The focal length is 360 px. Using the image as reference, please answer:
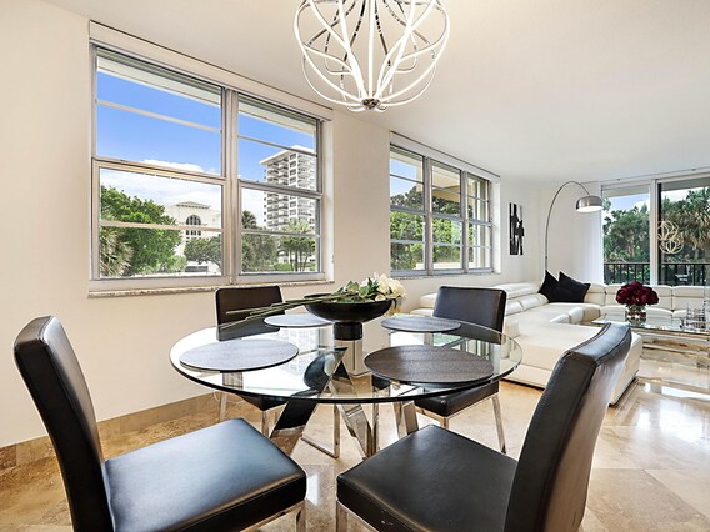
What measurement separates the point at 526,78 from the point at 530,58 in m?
0.29

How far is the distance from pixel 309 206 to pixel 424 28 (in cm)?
166

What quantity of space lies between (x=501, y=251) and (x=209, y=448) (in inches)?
216

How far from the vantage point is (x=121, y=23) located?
2.09 metres

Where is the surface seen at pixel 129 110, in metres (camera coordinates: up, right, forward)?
(1.00, -1.46, 2.30)

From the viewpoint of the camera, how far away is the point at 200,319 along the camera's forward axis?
250 cm

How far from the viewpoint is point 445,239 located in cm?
481

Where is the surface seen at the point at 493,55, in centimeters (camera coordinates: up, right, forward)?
(140, 92, 241)

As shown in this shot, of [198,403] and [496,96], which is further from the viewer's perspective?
[496,96]

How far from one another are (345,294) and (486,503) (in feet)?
2.79

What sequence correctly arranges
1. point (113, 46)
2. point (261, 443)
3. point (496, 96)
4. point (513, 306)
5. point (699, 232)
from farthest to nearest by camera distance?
point (699, 232) > point (513, 306) > point (496, 96) > point (113, 46) > point (261, 443)

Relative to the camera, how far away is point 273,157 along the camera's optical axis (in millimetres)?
3015

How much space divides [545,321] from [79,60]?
4.44m

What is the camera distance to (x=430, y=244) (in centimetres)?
451

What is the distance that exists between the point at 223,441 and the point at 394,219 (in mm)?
3279

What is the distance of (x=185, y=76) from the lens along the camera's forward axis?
8.30 feet

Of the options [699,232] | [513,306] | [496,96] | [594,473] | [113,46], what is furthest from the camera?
[699,232]

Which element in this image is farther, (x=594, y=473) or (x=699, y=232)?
(x=699, y=232)

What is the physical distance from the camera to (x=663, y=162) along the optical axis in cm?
496

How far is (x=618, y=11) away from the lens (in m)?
1.99

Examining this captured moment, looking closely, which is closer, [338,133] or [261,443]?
[261,443]

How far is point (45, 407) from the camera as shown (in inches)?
28.3

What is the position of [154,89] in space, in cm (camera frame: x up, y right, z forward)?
(120, -137, 243)
